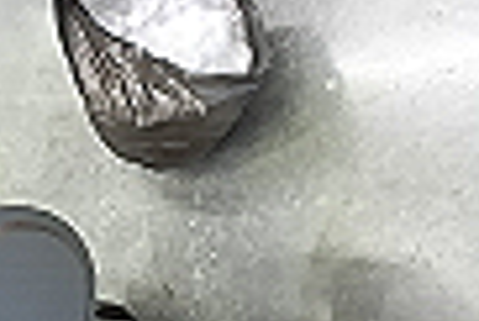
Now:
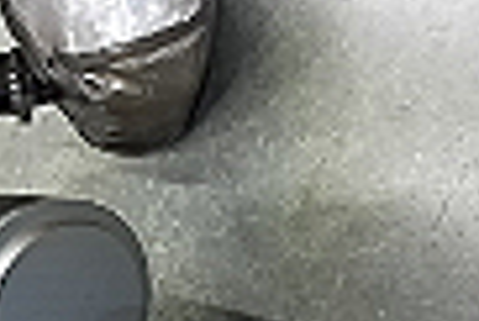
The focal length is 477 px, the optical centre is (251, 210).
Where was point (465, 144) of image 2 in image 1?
[431, 208]
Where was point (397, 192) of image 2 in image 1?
[387, 236]
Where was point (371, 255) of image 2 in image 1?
[366, 280]
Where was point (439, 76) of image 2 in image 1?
[416, 163]
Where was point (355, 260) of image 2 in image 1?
[355, 284]
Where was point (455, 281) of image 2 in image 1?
[424, 298]
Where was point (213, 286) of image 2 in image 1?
[242, 304]
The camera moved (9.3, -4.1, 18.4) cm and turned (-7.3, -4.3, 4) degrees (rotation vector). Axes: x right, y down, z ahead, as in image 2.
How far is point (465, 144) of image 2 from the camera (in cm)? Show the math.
In image 1: (431, 208)
Lens distortion: small
With the camera's turn undone = (431, 208) rotated by (7.3, 4.3, -4) degrees = (473, 131)
Disparity in y = 131 - 144 = -13 px
Pixels from centre = 131 - 210 = -79 px
Depth = (focal length * move down - pixels from centre * move ahead) / disparity = (477 * (-4.1) - (-79) * 18.4) / (-13) = (-1955.7 - (-1453.6)) / (-13) = -502.1 / (-13) = 38.6 cm
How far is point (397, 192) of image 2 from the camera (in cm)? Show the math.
In image 1: (387, 236)
Lens distortion: small
With the camera's turn undone = (387, 236) rotated by (7.3, 4.3, -4) degrees = (426, 164)
Disparity in x = 426 - 397 = 29 px
Pixels from centre = 426 - 251 = 175 px
Depth = (focal length * move right - pixels from centre * move ahead) / disparity = (477 * 9.3 - 175 * 18.4) / 29 = (4436.1 - 3220) / 29 = 1216.1 / 29 = 41.9 cm
